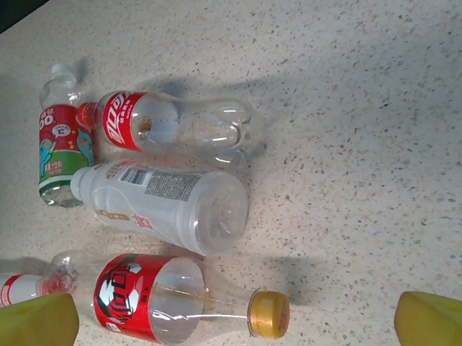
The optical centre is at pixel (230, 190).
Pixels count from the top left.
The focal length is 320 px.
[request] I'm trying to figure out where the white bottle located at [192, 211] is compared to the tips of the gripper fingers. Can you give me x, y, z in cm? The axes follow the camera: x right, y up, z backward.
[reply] (-2.9, 2.0, -13.6)
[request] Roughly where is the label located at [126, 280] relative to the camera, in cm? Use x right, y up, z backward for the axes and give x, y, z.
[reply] (-8.2, -7.1, -25.1)
